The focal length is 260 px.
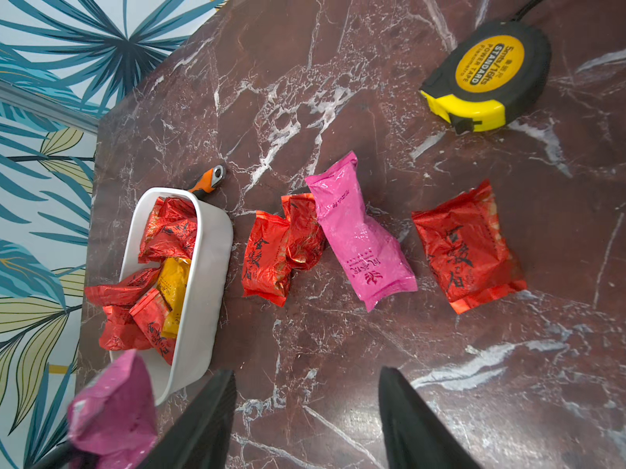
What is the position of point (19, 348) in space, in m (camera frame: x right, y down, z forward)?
(-0.621, 0.224, 0.538)

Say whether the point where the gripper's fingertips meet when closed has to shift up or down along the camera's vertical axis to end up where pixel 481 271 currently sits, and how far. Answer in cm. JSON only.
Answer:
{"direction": "up", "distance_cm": 2.5}

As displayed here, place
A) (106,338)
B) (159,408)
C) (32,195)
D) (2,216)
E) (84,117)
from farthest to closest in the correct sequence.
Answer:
(84,117) → (32,195) → (2,216) → (159,408) → (106,338)

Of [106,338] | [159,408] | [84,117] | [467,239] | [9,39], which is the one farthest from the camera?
[84,117]

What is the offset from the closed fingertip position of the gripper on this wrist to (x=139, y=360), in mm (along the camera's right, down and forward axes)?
(-128, 39, 99)

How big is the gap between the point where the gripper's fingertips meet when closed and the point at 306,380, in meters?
0.206

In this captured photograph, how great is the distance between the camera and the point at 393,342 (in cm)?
24.0

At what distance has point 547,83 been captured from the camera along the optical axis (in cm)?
20.5

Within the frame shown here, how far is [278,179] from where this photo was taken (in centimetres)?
33.0

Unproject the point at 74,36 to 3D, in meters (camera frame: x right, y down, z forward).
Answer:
(-0.462, -0.358, 0.488)

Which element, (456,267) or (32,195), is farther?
(32,195)

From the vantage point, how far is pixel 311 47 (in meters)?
0.328

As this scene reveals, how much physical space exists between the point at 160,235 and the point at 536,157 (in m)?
0.383

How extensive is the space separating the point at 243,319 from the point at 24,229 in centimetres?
62.1

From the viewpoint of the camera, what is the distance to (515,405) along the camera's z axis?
7.64 inches

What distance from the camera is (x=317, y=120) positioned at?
0.311m

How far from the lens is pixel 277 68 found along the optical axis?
35.6cm

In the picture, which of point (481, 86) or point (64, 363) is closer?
point (481, 86)

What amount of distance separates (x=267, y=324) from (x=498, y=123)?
0.286 m

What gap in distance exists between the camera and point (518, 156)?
0.688 ft

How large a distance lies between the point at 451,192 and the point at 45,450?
89.1cm

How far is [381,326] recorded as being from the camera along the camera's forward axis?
24.7 centimetres

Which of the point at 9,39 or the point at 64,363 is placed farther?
the point at 64,363

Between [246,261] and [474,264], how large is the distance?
0.216 metres

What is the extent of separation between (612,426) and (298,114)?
14.10 inches

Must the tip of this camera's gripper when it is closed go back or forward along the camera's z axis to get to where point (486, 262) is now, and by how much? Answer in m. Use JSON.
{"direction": "forward", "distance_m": 0.087}

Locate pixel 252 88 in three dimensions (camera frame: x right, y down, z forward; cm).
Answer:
(-8.8, -19.7, 37.6)
